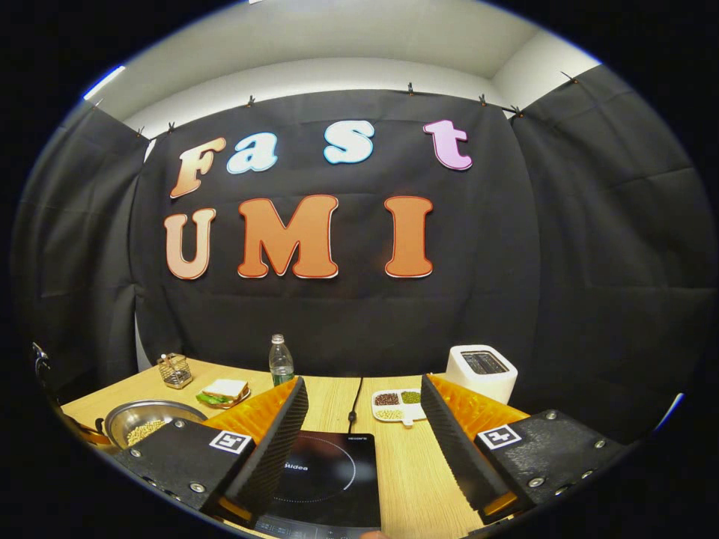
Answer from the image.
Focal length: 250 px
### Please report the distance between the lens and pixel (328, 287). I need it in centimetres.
Roughly 78.5 cm.

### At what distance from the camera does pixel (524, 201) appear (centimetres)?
Maybe 76.9 cm.

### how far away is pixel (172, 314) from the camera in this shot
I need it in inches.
31.1 in, roughly.

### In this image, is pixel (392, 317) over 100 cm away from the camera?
No

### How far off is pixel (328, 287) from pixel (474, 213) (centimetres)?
About 59.8 cm apart.

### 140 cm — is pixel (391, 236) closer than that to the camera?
Yes

